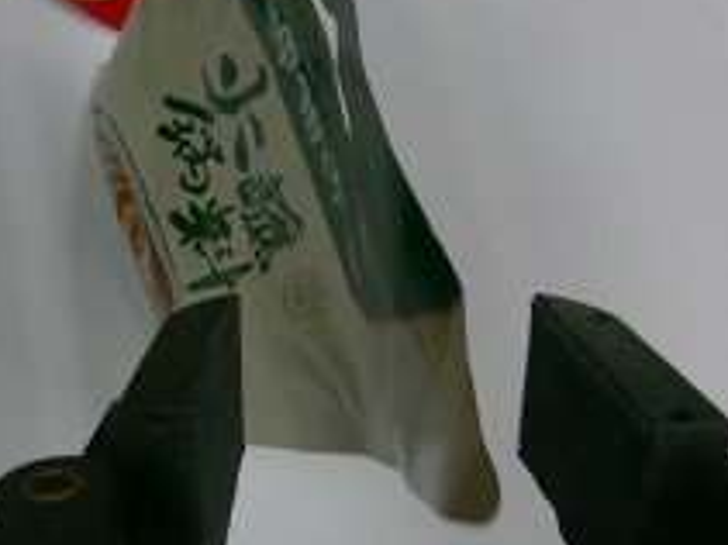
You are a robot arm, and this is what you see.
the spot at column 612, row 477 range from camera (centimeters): 8
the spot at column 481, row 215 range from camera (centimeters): 29
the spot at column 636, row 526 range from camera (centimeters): 8
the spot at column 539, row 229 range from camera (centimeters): 30
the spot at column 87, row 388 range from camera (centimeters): 23
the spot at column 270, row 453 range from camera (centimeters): 25
